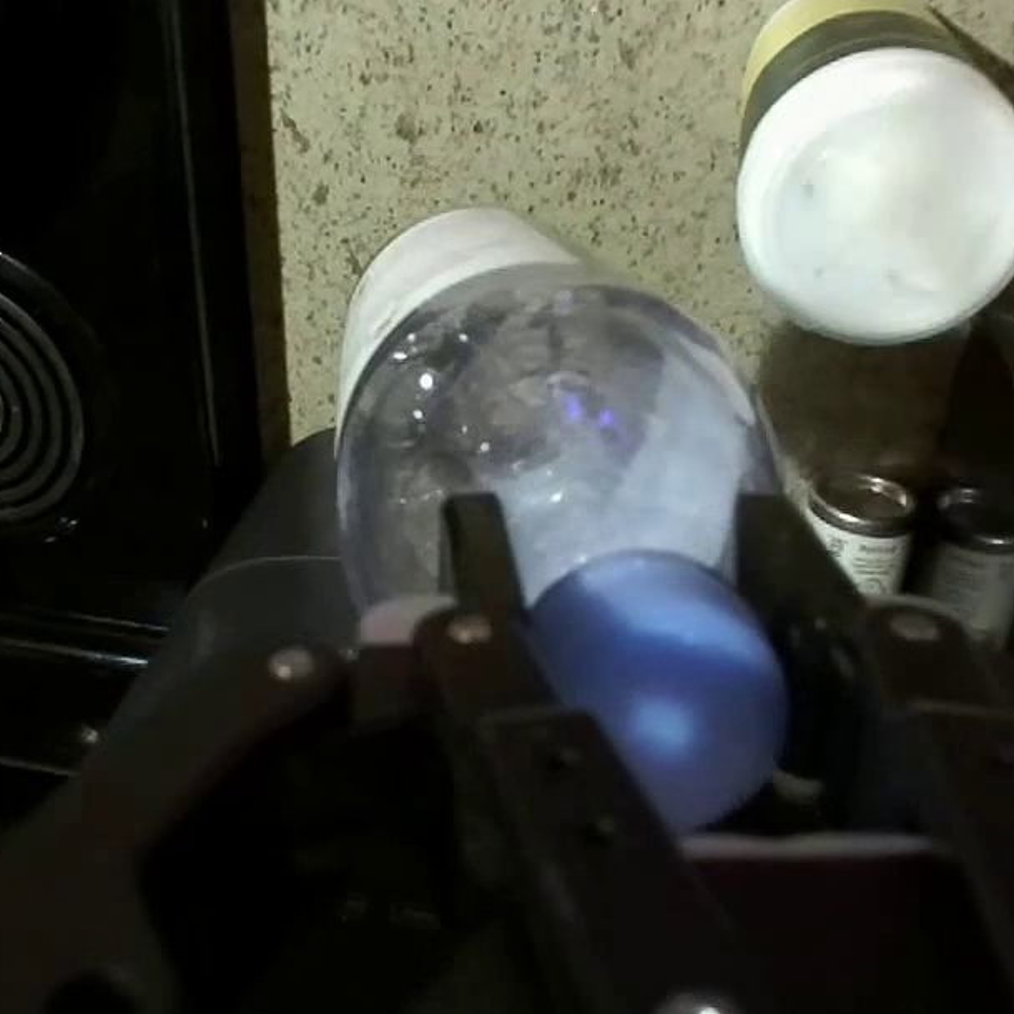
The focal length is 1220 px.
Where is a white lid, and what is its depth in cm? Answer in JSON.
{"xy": [891, 175], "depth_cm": 35.0}
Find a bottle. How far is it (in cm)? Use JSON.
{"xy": [544, 391], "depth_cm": 19.2}
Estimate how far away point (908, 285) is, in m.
0.361
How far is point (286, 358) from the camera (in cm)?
66.2
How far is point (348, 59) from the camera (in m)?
0.582
